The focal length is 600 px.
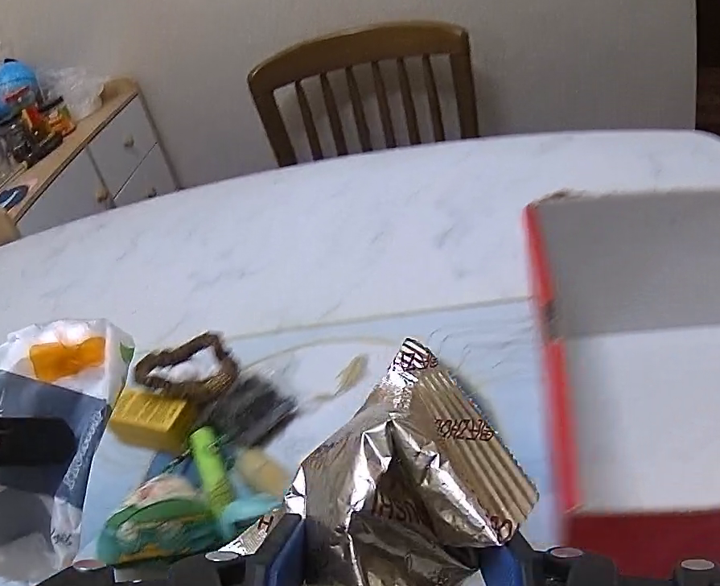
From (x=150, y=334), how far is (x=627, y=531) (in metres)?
0.448

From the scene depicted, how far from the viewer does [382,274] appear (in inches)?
20.05

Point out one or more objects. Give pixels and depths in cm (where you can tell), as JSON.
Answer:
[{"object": "green tube", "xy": [211, 470], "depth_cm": 36.3}, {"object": "creased gold foil packet", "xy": [408, 514], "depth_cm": 11.4}, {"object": "round green packet", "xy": [154, 522], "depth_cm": 31.0}, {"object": "yellow box", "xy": [150, 415], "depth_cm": 39.5}, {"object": "brown ring", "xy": [187, 369]}]

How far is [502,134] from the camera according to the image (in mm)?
1356

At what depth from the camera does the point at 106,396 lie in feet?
0.700

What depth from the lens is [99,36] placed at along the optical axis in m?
1.234

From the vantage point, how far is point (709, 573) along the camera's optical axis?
0.245 feet

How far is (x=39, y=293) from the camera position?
663 mm

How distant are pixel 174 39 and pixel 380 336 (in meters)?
1.101

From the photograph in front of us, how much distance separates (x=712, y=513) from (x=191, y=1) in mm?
1347

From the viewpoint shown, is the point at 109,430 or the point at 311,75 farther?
the point at 311,75

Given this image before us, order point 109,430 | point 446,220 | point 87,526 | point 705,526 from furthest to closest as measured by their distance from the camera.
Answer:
1. point 446,220
2. point 109,430
3. point 87,526
4. point 705,526

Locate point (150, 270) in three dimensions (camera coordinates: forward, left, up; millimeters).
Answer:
(620, 225, 29)

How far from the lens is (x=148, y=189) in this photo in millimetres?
1305

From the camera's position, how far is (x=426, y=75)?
3.868 feet

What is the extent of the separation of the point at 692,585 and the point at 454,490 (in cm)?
4.9

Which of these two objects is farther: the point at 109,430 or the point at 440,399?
the point at 109,430

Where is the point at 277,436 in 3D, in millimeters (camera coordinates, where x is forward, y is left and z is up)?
(393, 56, -95)
